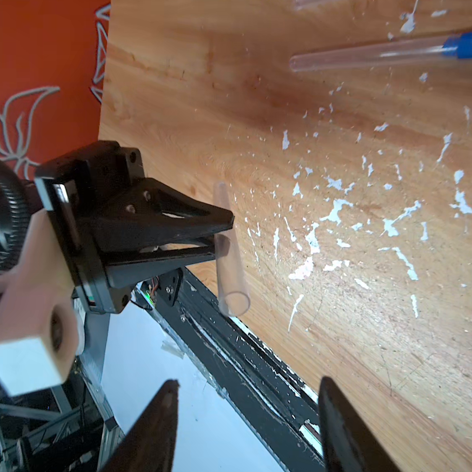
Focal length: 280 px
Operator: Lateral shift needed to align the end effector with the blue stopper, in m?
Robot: Right by 0.153 metres
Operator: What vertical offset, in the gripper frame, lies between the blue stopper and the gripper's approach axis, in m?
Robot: Up by 0.112 metres
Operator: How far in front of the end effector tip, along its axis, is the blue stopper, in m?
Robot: 0.175 metres
